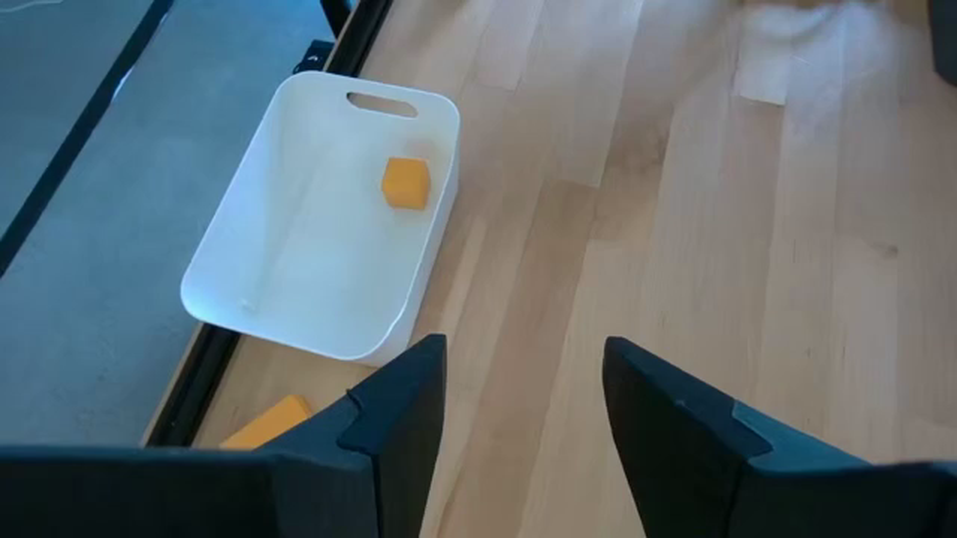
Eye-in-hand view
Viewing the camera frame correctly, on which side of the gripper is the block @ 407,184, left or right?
left

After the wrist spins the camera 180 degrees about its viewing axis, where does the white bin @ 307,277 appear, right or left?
right

